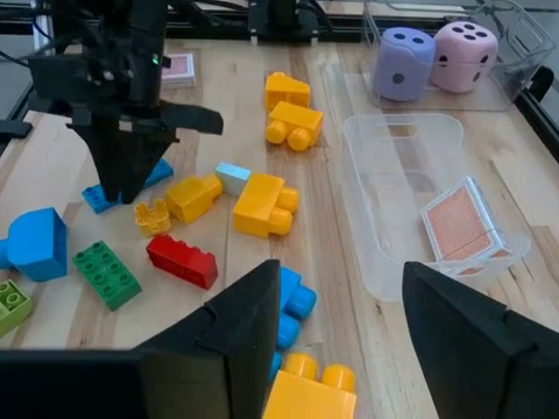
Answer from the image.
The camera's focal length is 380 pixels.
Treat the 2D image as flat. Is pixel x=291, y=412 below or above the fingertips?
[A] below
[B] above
A
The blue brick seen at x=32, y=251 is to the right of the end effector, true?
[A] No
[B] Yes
A
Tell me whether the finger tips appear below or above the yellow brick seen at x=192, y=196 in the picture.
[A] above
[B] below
B
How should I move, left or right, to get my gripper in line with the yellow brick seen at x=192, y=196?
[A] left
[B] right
A
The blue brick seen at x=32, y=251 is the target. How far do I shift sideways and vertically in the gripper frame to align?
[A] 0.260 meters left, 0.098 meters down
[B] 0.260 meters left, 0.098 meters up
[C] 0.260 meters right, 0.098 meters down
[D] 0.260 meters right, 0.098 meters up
A
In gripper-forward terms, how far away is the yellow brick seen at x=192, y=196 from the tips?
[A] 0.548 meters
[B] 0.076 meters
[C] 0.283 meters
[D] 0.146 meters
C
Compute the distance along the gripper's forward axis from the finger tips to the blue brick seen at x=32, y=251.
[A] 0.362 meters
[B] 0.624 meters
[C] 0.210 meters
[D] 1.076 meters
C
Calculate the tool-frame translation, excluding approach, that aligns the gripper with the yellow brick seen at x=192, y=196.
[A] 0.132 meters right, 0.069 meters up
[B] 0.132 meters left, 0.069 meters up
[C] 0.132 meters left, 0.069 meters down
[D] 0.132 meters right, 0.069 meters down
C
